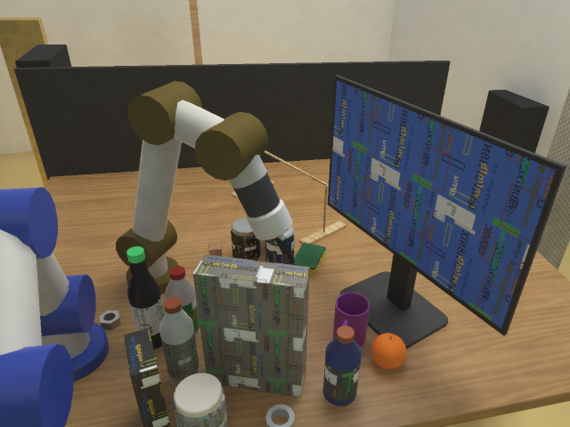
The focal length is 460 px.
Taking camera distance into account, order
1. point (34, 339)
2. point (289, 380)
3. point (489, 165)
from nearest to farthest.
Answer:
point (34, 339) → point (489, 165) → point (289, 380)

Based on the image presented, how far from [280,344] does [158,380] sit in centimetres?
20.5

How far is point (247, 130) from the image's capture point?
2.660ft

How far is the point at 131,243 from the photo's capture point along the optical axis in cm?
103.9

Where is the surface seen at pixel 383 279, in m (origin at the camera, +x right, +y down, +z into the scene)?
(0.249, 0.168, 1.138)

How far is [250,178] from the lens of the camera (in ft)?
2.726

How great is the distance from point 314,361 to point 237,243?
38.2 centimetres

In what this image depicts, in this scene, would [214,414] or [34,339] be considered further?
[214,414]

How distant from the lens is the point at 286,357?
81.1cm

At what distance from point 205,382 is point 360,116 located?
0.603 meters

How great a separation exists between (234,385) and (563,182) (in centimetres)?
138.4

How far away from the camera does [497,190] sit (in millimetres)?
718

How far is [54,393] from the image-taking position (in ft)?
1.869

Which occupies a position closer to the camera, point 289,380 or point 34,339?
point 34,339

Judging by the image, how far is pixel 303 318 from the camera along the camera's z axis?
754 mm

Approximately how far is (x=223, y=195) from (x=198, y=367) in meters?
0.722

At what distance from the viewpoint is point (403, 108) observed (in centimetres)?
84.9

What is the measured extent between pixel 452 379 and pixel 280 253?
19.27 inches

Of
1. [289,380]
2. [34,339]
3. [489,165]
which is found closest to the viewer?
[34,339]

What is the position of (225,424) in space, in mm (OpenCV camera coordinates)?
(-101, 364, 795)

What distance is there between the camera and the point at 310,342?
979 mm

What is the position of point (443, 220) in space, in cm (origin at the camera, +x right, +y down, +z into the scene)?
(29.7, 1.3, 83.9)
